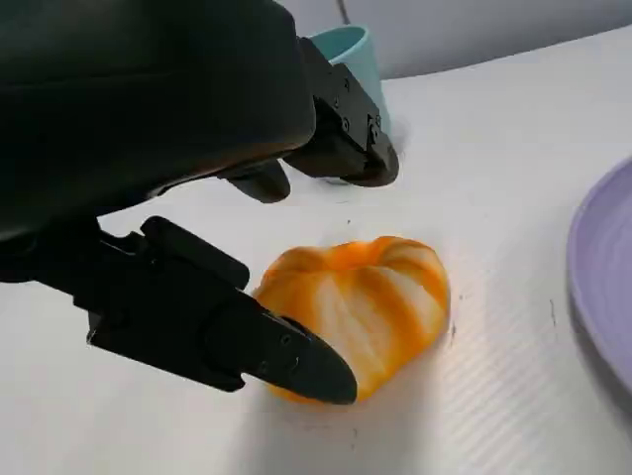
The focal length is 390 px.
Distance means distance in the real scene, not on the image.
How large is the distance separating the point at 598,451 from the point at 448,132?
242 millimetres

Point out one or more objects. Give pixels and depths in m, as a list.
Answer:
- bread (366, 302): 0.169 m

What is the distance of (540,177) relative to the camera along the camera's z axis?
24.2cm

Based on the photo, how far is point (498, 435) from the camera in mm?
152

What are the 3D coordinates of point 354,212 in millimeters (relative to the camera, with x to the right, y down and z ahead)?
(28, -18, 289)

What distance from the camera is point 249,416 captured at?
0.20 m

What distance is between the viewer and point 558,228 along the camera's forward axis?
210 millimetres

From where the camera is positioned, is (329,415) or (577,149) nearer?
(329,415)

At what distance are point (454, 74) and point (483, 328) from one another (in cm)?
28.9

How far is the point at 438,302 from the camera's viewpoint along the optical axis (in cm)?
17.9

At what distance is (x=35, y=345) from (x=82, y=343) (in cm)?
6.1

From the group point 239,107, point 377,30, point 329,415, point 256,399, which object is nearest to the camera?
point 239,107

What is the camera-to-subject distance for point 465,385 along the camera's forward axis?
0.17m

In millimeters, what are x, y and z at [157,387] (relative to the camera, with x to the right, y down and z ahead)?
(-99, 94, 243)

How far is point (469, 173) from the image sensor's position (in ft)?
0.89

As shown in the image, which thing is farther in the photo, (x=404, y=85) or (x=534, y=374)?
(x=404, y=85)

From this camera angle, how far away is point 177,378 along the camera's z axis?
241 millimetres
